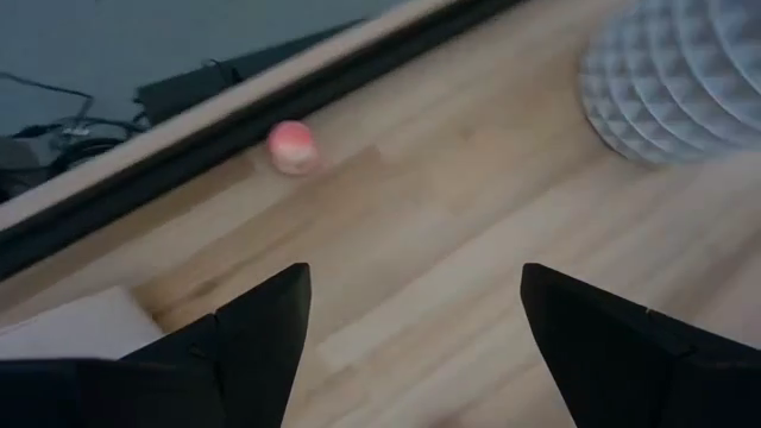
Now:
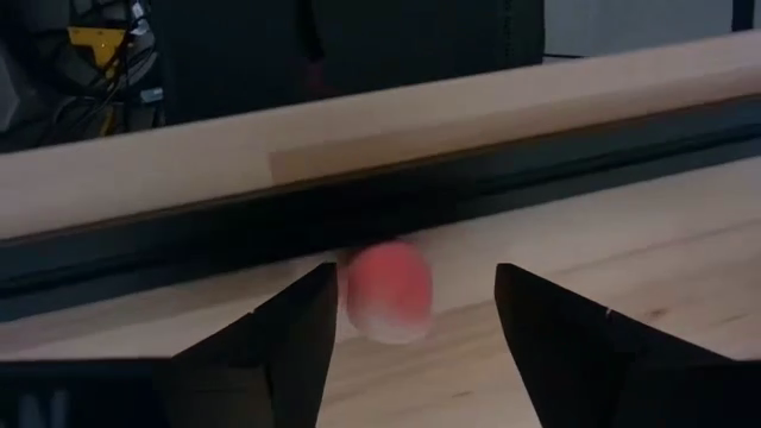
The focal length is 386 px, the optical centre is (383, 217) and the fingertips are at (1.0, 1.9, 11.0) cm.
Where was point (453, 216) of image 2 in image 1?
[324, 98]
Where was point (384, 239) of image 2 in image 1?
[282, 120]
